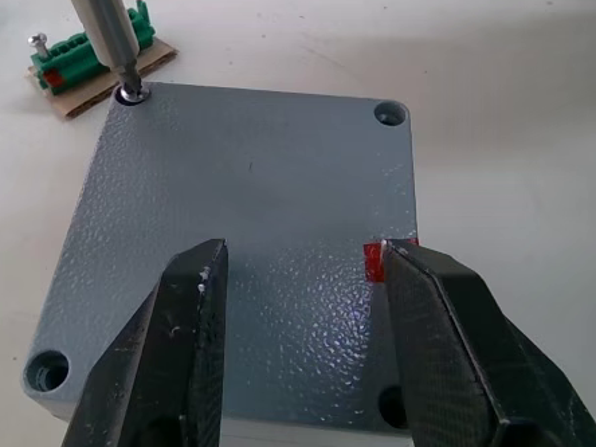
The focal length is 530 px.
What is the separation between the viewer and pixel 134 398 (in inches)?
2.34

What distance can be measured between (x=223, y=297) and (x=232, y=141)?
3.9 cm

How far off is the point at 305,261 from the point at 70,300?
4.6 cm

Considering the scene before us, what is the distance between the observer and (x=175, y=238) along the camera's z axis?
105mm

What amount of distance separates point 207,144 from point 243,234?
0.94 inches

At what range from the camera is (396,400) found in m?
0.09

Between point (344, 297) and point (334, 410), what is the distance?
21 millimetres

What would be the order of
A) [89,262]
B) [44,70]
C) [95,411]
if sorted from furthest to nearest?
[44,70]
[89,262]
[95,411]

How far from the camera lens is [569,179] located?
0.19 metres

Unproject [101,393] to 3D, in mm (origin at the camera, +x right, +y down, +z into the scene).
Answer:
(-23, 20, 61)

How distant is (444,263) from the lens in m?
0.09

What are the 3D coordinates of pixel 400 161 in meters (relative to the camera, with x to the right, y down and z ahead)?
(0.023, -0.014, 0.120)

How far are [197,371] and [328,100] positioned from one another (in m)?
0.08

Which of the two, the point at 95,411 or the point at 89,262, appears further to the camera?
the point at 89,262

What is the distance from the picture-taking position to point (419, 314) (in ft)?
0.27

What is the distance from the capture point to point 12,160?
0.18 m

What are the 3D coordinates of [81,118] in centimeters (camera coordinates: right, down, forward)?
(-8.1, -3.9, 19.2)

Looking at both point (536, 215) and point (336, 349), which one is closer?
point (336, 349)

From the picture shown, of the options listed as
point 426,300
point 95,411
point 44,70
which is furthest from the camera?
point 44,70

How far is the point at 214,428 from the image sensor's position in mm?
75

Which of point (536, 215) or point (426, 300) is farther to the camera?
point (536, 215)

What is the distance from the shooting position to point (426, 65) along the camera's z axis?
216 millimetres

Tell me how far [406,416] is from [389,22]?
182 mm
